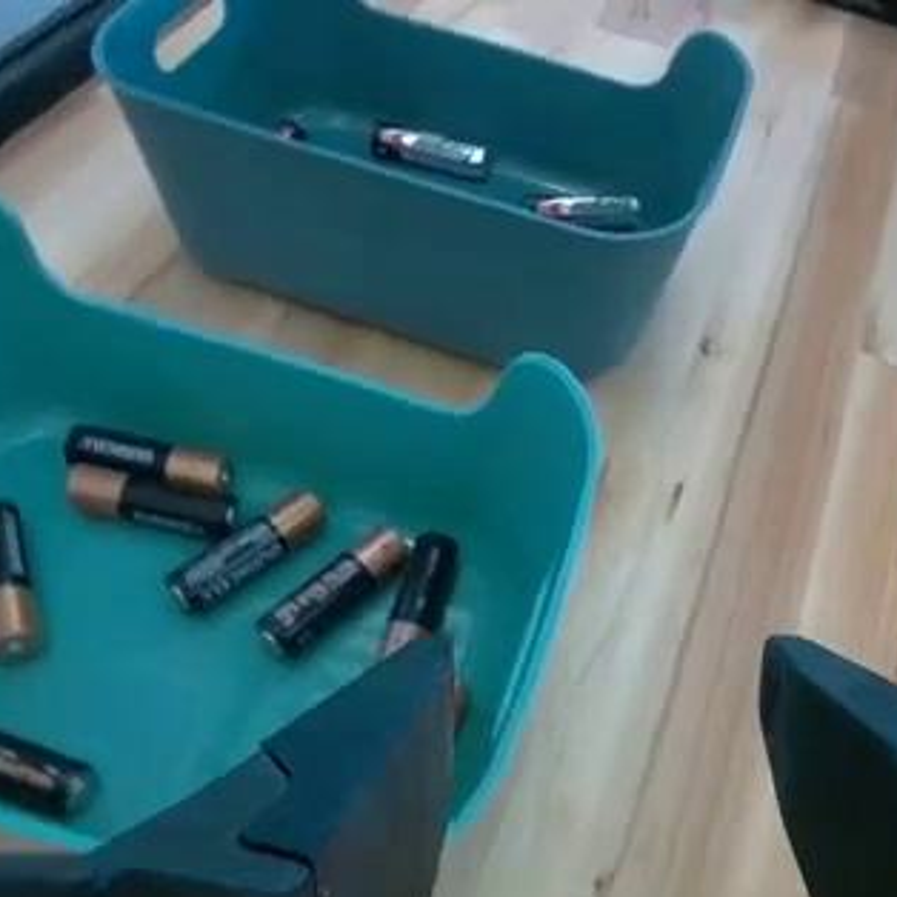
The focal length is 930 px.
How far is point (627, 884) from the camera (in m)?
0.241
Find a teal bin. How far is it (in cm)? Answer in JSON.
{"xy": [404, 247], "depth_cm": 29.8}
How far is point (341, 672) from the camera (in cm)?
26.1
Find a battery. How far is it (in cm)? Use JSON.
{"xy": [284, 529], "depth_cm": 27.4}
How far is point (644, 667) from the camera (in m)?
0.279
